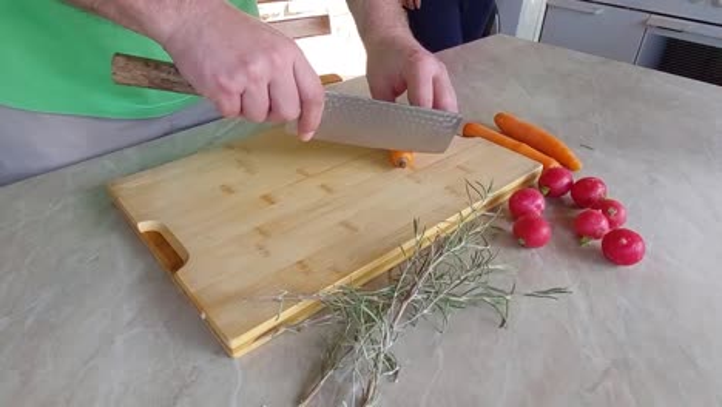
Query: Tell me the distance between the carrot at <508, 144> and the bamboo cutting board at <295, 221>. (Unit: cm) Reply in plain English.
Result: Straight-line distance, the carrot at <508, 144> to the bamboo cutting board at <295, 221>: 24.3 centimeters.
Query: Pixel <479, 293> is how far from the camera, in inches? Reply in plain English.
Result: Along the camera's viewing axis, pixel <479, 293> is 20.3 inches out.
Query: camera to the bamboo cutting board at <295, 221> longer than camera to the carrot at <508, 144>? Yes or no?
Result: no
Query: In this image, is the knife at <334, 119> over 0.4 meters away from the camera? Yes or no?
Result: yes
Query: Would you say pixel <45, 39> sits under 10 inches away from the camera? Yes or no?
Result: no
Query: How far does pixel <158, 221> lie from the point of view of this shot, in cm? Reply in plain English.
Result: In camera coordinates, pixel <158, 221> has a depth of 56.0 centimeters.
